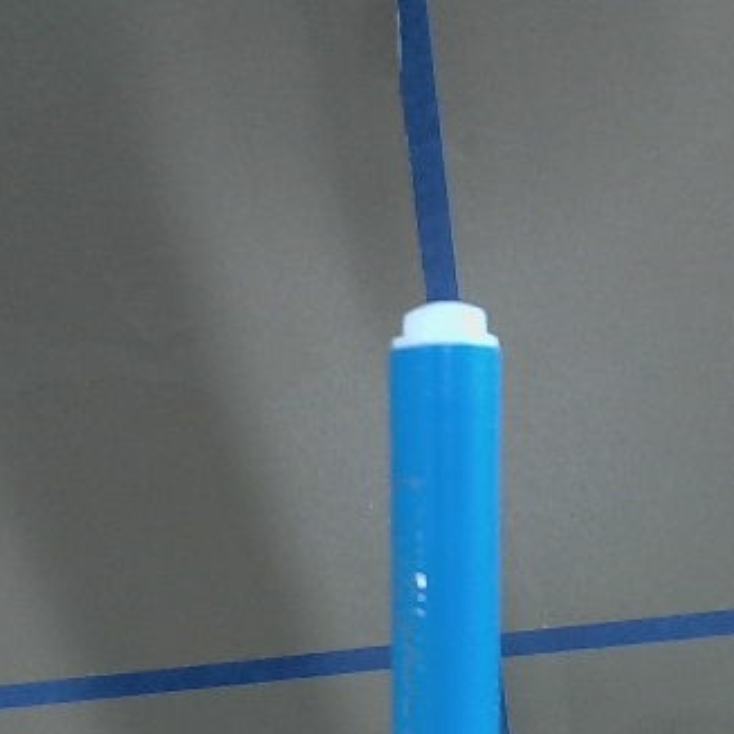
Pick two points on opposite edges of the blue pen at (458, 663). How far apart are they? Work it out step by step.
Real size ~ 1.3 cm
Endpoints: (393, 663), (497, 663)
Size in the image = 497 - 393 = 104 px
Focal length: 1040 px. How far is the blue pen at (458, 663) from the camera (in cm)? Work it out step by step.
Distance = focal length * real size / size in the image = 1040 * 1.3 / 104 = 13.0 cm
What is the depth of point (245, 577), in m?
0.358
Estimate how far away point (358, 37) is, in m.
0.290
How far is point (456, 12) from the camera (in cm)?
28.6
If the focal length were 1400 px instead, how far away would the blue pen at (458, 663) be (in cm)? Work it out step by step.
Distance = focal length * real size / size in the image = 1400 * 1.3 / 104 = 17.5 cm
